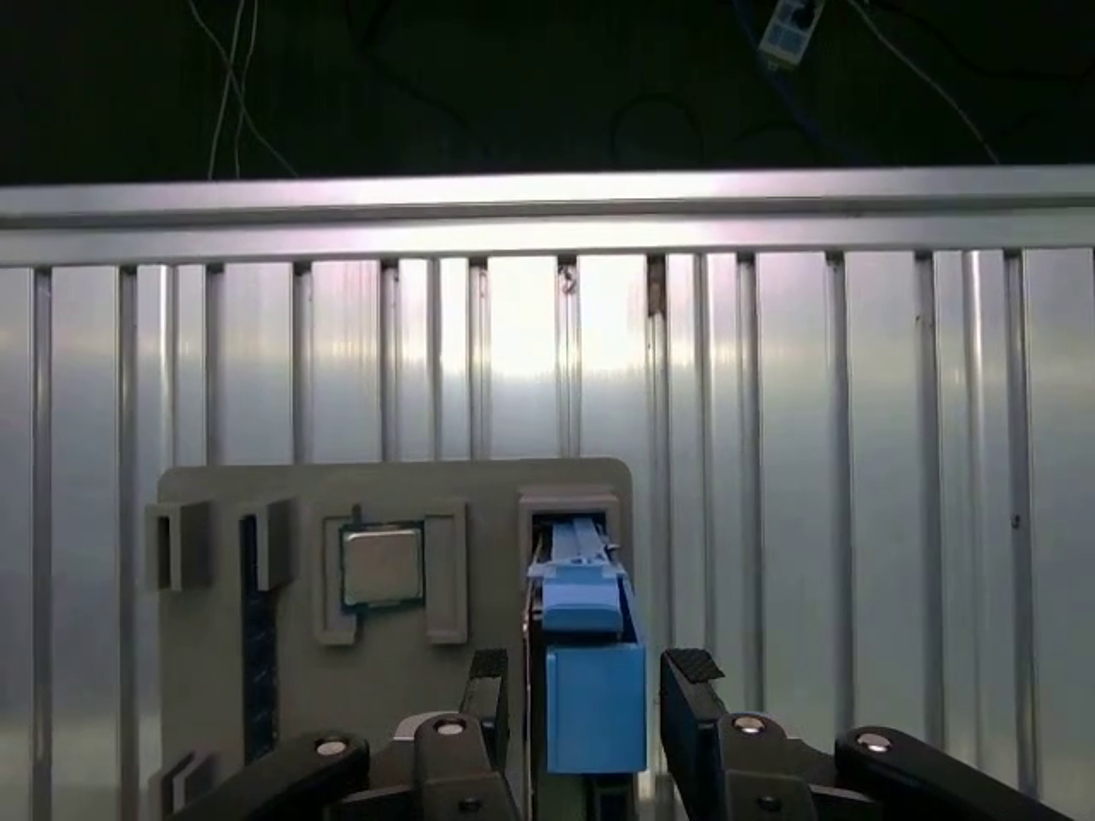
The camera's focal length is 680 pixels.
**If a hand at the photo's centre reaches for the grey holder @ (221, 496), does it go right or left?**
Left

**Measuring sideways from the small square processor chip @ (378, 567), which edge of the frame, right or left, could a ruler reach only in the longest distance?**
Right

**Suppose a light puff of air blows the small square processor chip @ (378, 567) slightly toward the camera's left. Do the small square processor chip @ (378, 567) and the disk end up further apart or closer together?**
Further apart

**Is it true that the disk is closer to the camera than the small square processor chip @ (378, 567)?**
Yes

**Suppose a radar at the camera lens pinged once. Would the echo off the disk arrive after the echo off the small square processor chip @ (378, 567)?**
No

